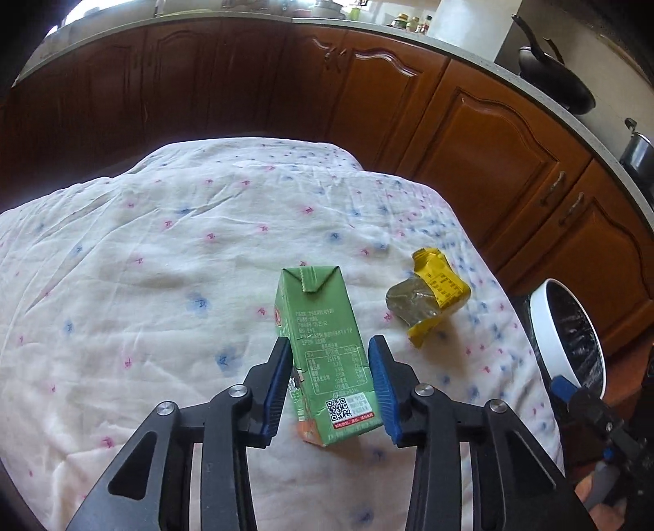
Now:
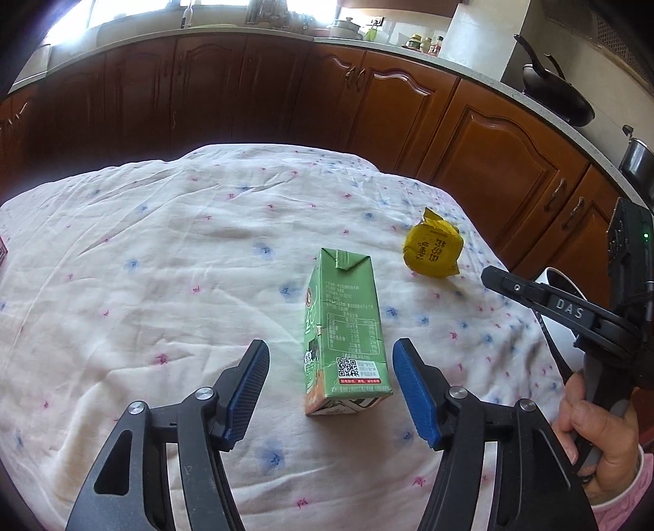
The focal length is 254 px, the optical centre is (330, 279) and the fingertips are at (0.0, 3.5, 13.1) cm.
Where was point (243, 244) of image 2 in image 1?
[175, 296]
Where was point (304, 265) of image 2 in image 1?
[245, 322]
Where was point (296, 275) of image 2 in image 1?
[236, 337]
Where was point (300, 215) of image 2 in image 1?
[247, 244]
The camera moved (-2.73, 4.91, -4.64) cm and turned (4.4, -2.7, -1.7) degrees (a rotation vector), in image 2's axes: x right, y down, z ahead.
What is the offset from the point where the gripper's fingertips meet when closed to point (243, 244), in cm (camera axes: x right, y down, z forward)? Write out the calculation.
Match in image 1: (175, 296)
Lens distortion: large, but it mostly cancels out here
With the camera's turn undone = (175, 296) rotated by (-4.4, 2.7, 1.7) degrees = (189, 311)
Disparity in y = 311 − 244 = 67 px
Pixels from centre = 311 − 279 = 32 px
Depth = (focal length × move down − pixels from centre × move ahead) / disparity = (254 × 4.91 − 32 × (-4.64)) / 67 = (1247.14 − (-148.48)) / 67 = 1395.62 / 67 = 20.8 cm
Right of the camera ≈ -7.6 cm
Down from the camera ≈ -3.0 cm
From the fingertips = (right, down, depth) − fingertips = (-7.6, -3.0, 20.8) − (0.0, 3.5, 13.1) = (-7.6, -6.5, 7.7) cm
Would closing now pinch that exact spot? no
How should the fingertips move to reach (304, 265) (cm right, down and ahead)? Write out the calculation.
Match in image 1: (245, 322)
Lens distortion: small
With the camera's turn undone = (245, 322) rotated by (-4.4, 2.7, 1.7) degrees = (255, 339)
Disparity in y = 339 − 265 = 74 px
Pixels from centre = 339 − 279 = 60 px
Depth = (focal length × move down − pixels from centre × move ahead) / disparity = (254 × 4.91 − 60 × (-4.64)) / 74 = (1247.14 − (-278.4)) / 74 = 1525.54 / 74 = 20.6 cm
Right of the camera = (x − centre x) × depth / focal length = (304 − 330) × 20.6 / 254 = -2.1 cm
Down from the camera = (y − centre y) × depth / focal length = (265 − 279) × 20.6 / 254 = -1.1 cm
From the fingertips = (right, down, depth) − fingertips = (-2.1, -1.1, 20.6) − (0.0, 3.5, 13.1) = (-2.1, -4.6, 7.5) cm
Would closing now pinch that exact spot? no
